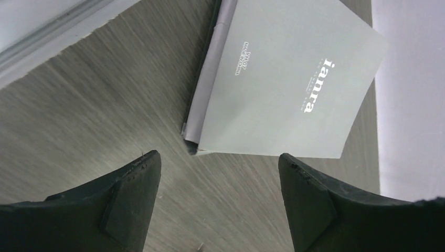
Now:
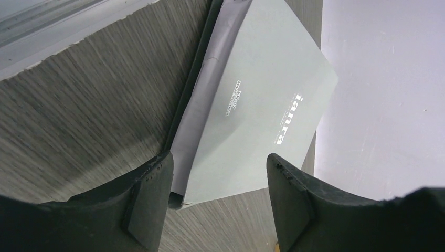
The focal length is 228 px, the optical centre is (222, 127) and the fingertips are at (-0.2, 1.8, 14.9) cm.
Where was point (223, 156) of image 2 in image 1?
[235, 111]
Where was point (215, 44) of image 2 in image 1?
[222, 10]
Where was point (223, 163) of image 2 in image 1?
[235, 118]
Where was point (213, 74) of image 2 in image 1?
[220, 38]
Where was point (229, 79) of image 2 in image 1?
[234, 40]
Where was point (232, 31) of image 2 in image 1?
out of view
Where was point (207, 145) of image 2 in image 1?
[217, 99]
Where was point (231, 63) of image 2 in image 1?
[234, 24]
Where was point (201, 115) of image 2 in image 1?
[213, 74]
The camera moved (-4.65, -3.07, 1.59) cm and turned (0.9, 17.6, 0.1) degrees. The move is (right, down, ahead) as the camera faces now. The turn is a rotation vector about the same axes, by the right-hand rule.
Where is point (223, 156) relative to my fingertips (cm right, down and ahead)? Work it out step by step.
In image 1: (235, 111)
Lens distortion: small
Without the rotation = (235, 111) rotated by (-0.9, -17.6, -0.1) degrees = (164, 114)
Parallax in x = 164 − 223 = -59 px
Pixels from centre = 164 − 222 = -58 px
Depth = (focal length × move right − pixels from centre × move ahead) / parallax = (228 × (-4.65) − (-58) × 1.59) / (-59) = (-1060.2 − (-92.22)) / (-59) = -967.98 / (-59) = 16.4 cm
Right of the camera = (x − centre x) × depth / focal length = (223 − 222) × 16.4 / 228 = 0.1 cm
Down from the camera = (y − centre y) × depth / focal length = (156 − 127) × 16.4 / 228 = 2.1 cm
Offset = (right, down, depth) − fingertips = (0.1, 2.1, 16.4) − (-0.2, 1.8, 14.9) = (0.3, 0.3, 1.5) cm
Would closing now pinch that exact spot? maybe
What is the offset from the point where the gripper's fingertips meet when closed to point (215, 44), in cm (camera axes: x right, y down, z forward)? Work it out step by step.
In image 1: (222, 10)
Lens distortion: small
Without the rotation = (222, 10) rotated by (-0.9, -17.6, -0.1) degrees = (150, 9)
Parallax in x = 150 − 215 = -65 px
Pixels from centre = 150 − 222 = -72 px
Depth = (focal length × move right − pixels from centre × move ahead) / parallax = (228 × (-4.65) − (-72) × 1.59) / (-65) = (-1060.2 − (-114.48)) / (-65) = -945.72 / (-65) = 14.5 cm
Right of the camera = (x − centre x) × depth / focal length = (215 − 222) × 14.5 / 228 = -0.4 cm
Down from the camera = (y − centre y) × depth / focal length = (44 − 127) × 14.5 / 228 = -5.3 cm
Offset = (right, down, depth) − fingertips = (-0.4, -5.3, 14.5) − (-0.2, 1.8, 14.9) = (-0.2, -7.1, -0.4) cm
Would closing now pinch that exact spot? no
